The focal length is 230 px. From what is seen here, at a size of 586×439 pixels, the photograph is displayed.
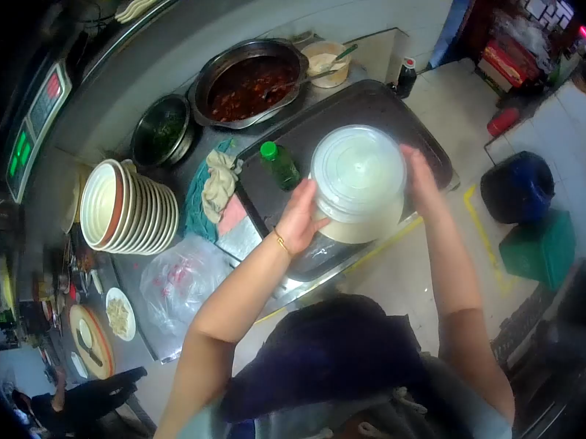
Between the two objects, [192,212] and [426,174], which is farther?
[192,212]

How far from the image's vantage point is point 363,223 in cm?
51.7

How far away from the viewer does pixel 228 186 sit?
1.892ft

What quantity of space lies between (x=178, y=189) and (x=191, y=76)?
1.355 feet

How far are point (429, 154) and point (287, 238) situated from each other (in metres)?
0.46

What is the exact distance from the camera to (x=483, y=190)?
1.15 meters

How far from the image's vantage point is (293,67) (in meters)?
0.61

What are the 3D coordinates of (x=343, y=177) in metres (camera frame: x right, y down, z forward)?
(0.089, -0.075, 0.387)

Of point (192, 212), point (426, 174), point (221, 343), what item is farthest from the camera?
point (192, 212)

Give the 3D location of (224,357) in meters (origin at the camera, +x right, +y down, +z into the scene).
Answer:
(-0.108, 0.215, 0.292)

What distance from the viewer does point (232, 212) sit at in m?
0.61

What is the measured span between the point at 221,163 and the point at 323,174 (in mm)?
337

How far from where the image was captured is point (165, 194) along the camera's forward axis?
1.734 feet

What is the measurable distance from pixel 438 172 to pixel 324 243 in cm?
37.1

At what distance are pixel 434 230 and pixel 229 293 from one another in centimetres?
35.7

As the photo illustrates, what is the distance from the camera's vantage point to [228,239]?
615 mm

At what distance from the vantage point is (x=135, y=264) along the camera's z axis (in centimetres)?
65.7

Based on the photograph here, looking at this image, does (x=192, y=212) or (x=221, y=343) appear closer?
(x=221, y=343)

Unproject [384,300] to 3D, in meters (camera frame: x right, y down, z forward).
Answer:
(0.553, 0.490, 1.222)

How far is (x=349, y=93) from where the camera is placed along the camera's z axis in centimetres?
58.0

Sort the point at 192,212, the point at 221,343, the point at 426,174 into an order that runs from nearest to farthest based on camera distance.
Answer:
the point at 221,343
the point at 426,174
the point at 192,212

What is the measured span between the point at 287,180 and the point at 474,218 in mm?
1326
